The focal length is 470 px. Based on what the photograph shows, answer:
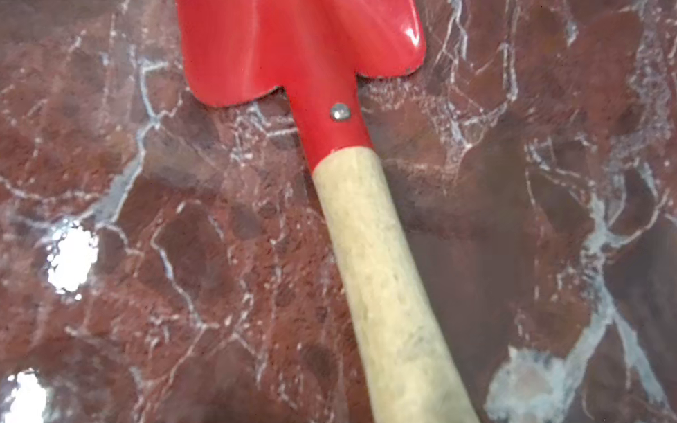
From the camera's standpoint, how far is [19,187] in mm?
122

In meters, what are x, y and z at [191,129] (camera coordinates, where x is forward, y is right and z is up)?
(0.130, -0.040, 0.021)

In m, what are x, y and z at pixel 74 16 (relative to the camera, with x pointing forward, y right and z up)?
(0.135, -0.074, 0.051)

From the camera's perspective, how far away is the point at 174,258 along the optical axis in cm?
12.1

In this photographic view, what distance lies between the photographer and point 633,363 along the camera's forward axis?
12.6 cm

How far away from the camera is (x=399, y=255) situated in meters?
0.10

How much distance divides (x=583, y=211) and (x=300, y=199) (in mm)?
85

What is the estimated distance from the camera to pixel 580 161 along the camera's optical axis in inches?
5.52

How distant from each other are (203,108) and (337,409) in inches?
3.26

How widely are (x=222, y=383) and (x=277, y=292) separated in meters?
0.02

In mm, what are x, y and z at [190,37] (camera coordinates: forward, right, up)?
(131, -41, 45)

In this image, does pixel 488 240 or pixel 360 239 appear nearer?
pixel 360 239

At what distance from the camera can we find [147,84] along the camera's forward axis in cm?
13.2

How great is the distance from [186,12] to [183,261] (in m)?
0.06

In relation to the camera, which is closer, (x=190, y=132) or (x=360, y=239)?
(x=360, y=239)

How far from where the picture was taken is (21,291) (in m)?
0.12

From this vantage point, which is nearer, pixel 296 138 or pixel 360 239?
pixel 360 239

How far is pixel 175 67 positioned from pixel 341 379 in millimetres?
92

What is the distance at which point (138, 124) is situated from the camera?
129 millimetres

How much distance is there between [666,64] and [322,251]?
0.440 feet

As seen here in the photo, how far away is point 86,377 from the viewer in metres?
0.11

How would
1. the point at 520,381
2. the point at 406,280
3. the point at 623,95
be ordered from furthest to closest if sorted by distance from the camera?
the point at 623,95
the point at 520,381
the point at 406,280

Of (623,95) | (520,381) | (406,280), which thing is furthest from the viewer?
(623,95)
